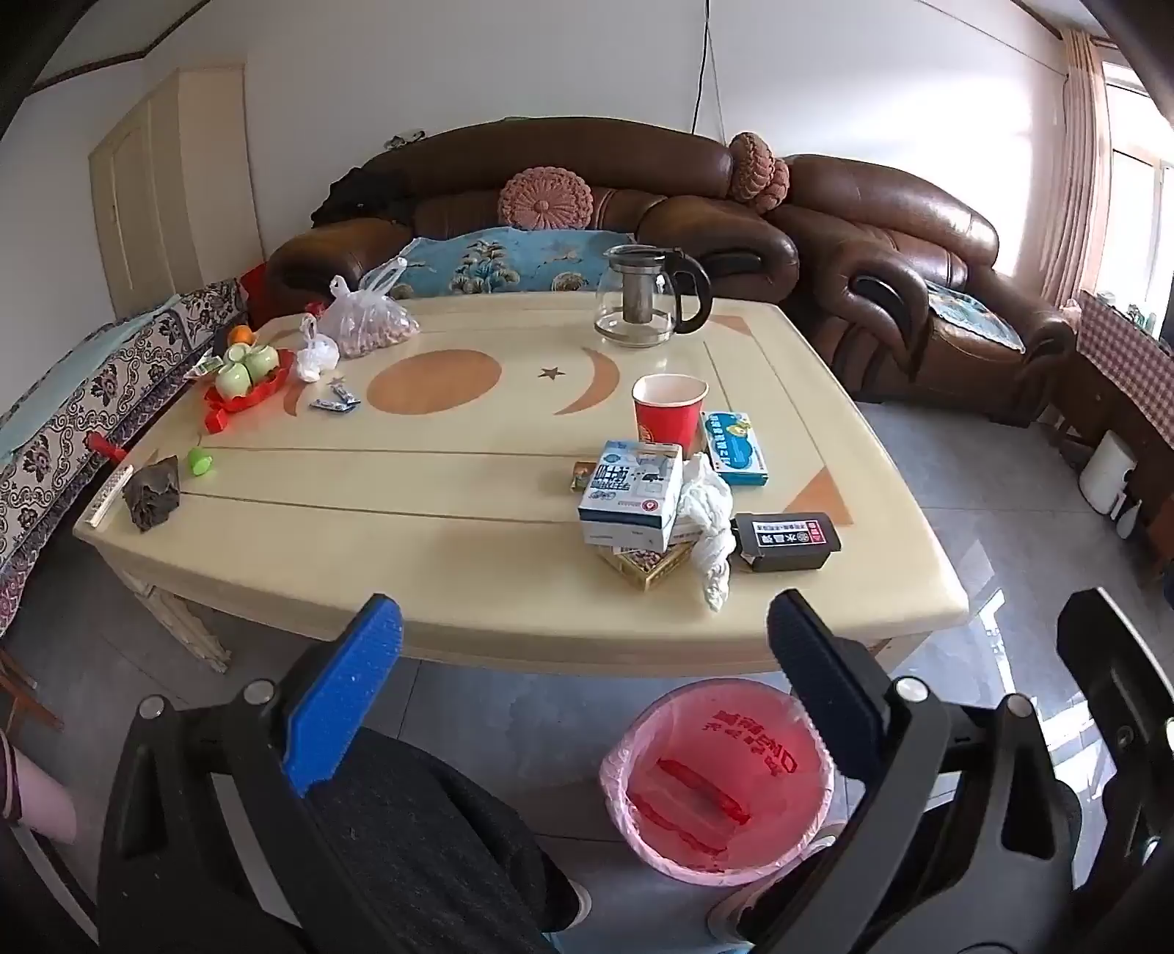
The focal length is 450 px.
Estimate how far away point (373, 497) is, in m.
0.45
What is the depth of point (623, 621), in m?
0.34
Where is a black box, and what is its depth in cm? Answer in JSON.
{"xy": [787, 539], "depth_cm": 36.7}
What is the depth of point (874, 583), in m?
0.35
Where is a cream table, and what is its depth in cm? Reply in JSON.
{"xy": [456, 470], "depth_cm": 48.1}
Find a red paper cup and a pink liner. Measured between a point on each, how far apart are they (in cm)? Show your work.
Red paper cup: pixel (670, 412), depth ≈ 42.6 cm
Pink liner: pixel (715, 778), depth ≈ 57.5 cm
Difference across the image ≈ 55.7 cm
Depth difference = 57.5 − 42.6 = 14.9 cm
Straight-line distance = √(difference across the image² + depth difference²) = √(55.7² + 14.9²) = 57.7 cm
